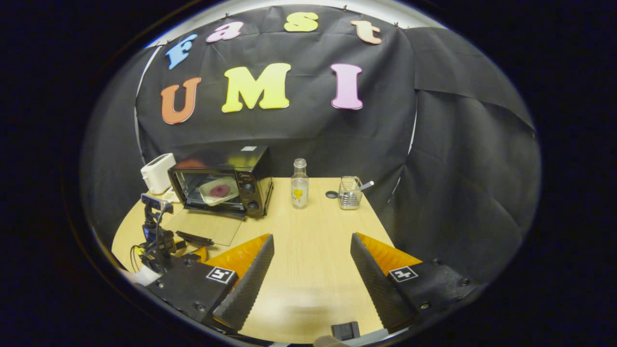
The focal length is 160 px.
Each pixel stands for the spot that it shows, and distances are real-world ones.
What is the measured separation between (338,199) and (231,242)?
0.416 meters

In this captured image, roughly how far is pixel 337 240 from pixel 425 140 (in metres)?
0.730

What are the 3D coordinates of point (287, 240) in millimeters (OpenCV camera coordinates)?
(-63, 203, 407)

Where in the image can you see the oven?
[221,179]

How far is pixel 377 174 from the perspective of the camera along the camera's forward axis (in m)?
0.877

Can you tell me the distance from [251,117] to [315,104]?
332mm

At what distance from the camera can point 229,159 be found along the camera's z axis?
45.6 cm

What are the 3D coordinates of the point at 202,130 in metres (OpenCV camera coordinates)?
(-0.598, -0.299, 0.679)

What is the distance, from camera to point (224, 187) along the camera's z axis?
0.522 meters

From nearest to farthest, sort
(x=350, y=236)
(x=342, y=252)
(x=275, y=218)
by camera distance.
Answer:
(x=342, y=252), (x=350, y=236), (x=275, y=218)

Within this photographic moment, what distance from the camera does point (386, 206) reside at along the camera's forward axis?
101.4cm

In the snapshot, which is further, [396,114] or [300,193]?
[396,114]

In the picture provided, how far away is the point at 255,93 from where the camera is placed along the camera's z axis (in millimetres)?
638

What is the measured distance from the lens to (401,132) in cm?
74.3

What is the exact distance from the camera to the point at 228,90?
60.6 centimetres

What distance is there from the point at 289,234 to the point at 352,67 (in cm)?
90.1

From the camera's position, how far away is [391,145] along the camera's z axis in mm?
789

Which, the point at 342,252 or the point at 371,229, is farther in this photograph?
the point at 371,229
